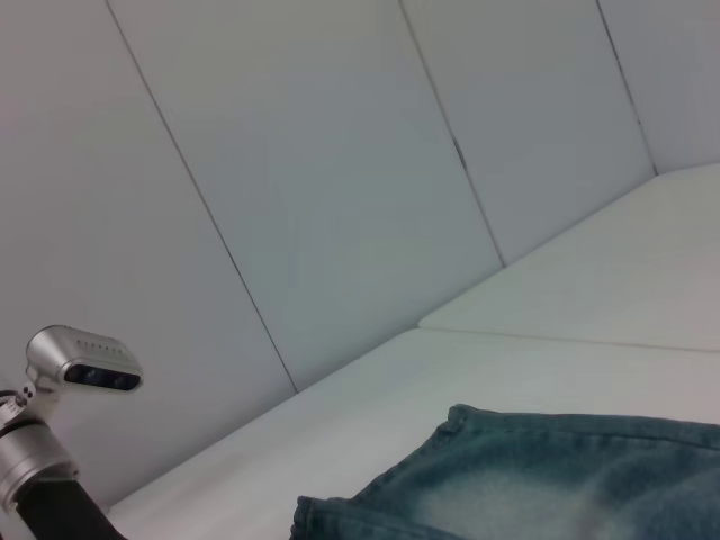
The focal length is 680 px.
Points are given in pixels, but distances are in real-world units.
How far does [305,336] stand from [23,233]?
37.2 centimetres

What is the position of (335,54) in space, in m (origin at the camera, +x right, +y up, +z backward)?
(-0.043, 0.303, -0.953)

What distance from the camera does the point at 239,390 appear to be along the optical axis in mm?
908

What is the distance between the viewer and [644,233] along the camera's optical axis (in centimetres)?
92.9

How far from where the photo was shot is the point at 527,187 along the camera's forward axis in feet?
3.550

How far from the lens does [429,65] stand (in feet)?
3.307

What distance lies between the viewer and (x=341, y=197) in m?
0.961

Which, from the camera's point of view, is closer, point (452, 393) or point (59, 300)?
point (452, 393)

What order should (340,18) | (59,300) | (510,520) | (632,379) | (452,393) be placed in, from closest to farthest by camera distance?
1. (510,520)
2. (632,379)
3. (452,393)
4. (59,300)
5. (340,18)

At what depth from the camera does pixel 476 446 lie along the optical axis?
554 millimetres

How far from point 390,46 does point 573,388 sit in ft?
1.936

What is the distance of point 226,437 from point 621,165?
780mm

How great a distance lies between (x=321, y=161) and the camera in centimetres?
94.9

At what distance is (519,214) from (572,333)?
393mm

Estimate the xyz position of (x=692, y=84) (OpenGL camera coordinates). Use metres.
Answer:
(0.503, 0.288, -1.061)

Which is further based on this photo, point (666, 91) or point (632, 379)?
point (666, 91)

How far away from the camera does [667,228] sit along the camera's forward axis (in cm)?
90.1

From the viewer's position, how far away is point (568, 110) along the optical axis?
1.110 m

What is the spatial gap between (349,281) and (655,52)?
2.008 ft

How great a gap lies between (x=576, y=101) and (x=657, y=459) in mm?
793

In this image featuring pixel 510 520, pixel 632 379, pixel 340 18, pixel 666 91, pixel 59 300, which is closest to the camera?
pixel 510 520

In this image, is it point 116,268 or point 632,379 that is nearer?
point 632,379

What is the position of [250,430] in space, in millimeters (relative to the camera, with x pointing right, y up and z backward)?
(-147, -201, -866)
